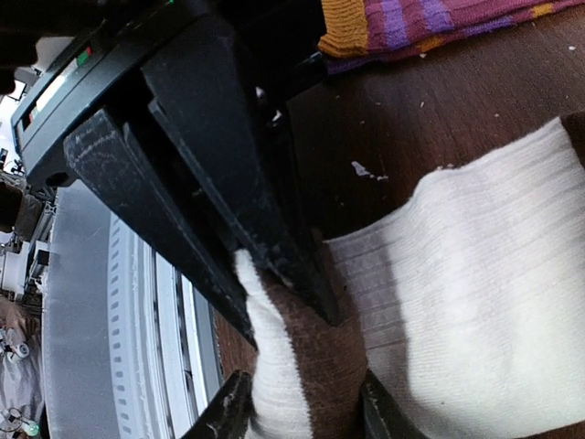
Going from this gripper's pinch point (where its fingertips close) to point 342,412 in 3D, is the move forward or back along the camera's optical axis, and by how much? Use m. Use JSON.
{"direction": "back", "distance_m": 0.026}

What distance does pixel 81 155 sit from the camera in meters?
0.062

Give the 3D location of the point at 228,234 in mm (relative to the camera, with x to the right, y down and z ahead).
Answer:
(-16, 4, 73)

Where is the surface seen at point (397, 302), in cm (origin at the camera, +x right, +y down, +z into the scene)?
(3.1, 2.6, 9.0)

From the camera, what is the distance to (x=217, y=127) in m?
0.061

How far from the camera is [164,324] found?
16.9cm

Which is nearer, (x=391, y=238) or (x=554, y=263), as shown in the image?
(x=554, y=263)

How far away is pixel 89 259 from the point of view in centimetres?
28.0

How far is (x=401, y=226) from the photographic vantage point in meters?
0.096

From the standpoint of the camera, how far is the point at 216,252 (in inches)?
2.83

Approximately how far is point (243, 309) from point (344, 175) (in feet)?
0.222

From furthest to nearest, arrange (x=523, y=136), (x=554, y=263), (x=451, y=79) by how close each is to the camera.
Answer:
(x=451, y=79) > (x=523, y=136) > (x=554, y=263)

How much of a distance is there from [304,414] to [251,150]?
0.061 metres

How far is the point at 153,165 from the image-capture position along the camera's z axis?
0.064m

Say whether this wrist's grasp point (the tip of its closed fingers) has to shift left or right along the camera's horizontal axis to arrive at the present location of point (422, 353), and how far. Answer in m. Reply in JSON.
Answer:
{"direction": "right", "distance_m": 0.034}

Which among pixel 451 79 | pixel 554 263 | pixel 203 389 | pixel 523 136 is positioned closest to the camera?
pixel 554 263

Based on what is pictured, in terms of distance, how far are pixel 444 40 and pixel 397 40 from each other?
2.0cm

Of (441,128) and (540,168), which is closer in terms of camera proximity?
(540,168)

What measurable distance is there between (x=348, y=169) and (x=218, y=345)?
10.2 cm

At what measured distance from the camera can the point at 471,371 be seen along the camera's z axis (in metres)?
0.065

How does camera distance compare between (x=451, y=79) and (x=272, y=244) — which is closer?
(x=272, y=244)

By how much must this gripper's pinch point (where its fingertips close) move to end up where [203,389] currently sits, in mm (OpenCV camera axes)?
(-49, 33, 45)

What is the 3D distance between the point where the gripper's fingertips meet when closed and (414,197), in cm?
7.1

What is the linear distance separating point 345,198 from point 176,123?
7.3 cm

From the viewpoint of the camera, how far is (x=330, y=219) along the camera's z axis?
0.119m

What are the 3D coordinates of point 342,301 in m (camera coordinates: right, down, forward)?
(0.013, 0.023, 0.083)

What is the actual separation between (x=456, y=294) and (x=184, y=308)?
0.141 meters
